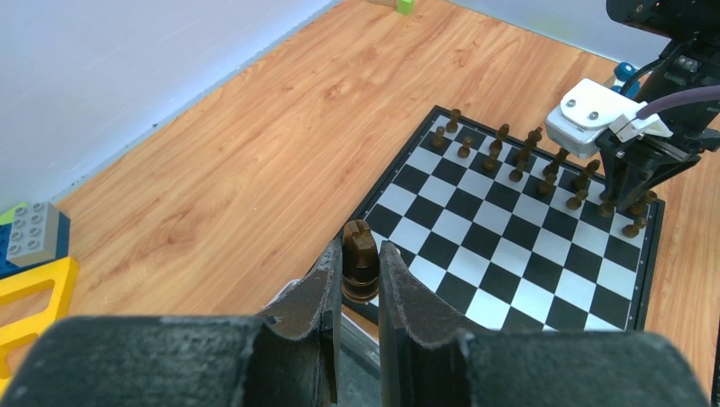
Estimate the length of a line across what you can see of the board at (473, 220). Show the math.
Physical size: about 31.4 cm
Edges: (379, 180), (648, 296)
Apparent size = sqrt((648 - 379)^2 + (296 - 180)^2) = 293 px
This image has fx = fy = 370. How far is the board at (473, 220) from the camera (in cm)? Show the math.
Distance from the camera = focal length * physical size / apparent size = 370 * 31.4 / 293 = 39.7 cm
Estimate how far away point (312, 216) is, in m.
0.444
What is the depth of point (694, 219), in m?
0.461
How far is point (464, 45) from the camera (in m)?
0.654
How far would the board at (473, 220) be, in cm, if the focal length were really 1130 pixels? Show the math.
Distance from the camera = focal length * physical size / apparent size = 1130 * 31.4 / 293 = 121.1 cm
